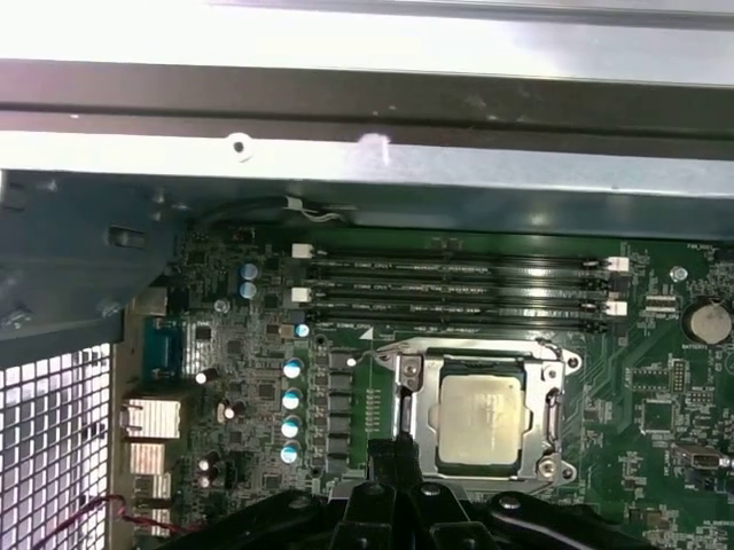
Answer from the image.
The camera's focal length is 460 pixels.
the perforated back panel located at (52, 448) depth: 15.4 centimeters
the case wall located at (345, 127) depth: 7.7 centimeters
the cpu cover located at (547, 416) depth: 22.0 centimeters
